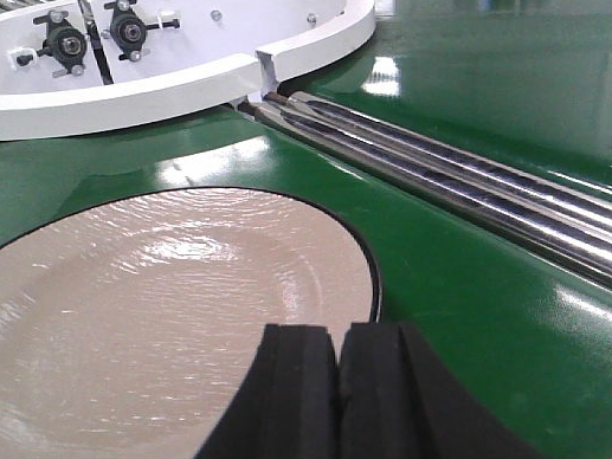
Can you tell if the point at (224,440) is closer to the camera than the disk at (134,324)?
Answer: yes
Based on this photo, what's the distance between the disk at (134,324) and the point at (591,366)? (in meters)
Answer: 0.226 m
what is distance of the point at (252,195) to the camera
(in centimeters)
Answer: 35.4 cm
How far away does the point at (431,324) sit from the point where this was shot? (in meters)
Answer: 0.308 m
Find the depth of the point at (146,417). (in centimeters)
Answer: 26.5 cm
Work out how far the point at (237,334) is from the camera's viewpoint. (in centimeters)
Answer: 29.6 cm
